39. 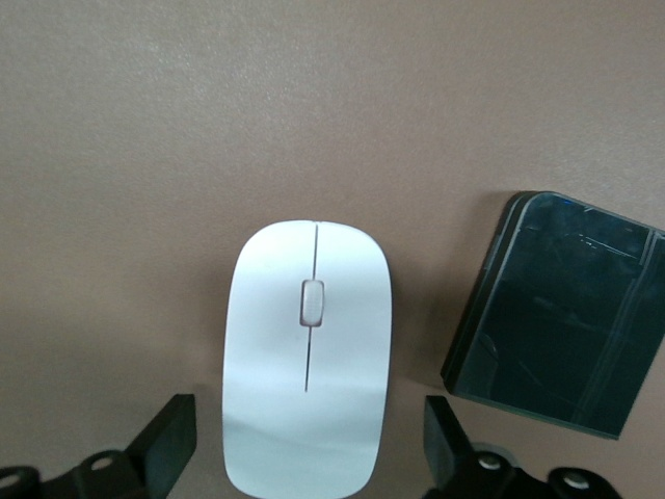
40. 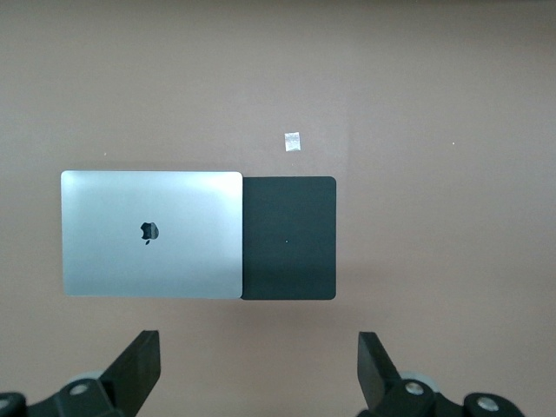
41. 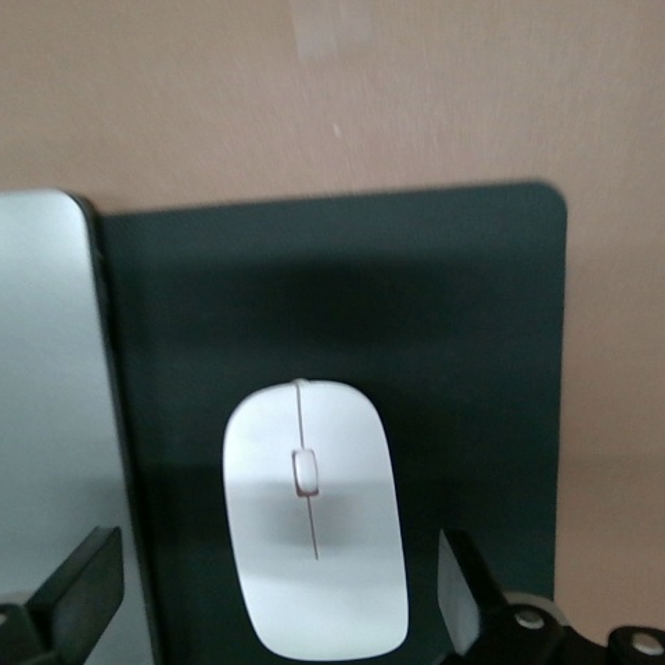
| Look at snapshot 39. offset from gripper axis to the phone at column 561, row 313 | 9.4 cm to the right and 4.1 cm up |
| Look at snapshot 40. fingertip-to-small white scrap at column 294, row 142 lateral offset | 3.1 cm to the right |
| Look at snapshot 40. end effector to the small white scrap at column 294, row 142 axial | 40.0 cm |
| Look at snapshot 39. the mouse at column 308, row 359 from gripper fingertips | 2.9 cm |
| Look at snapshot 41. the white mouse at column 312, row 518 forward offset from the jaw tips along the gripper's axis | 2.6 cm |
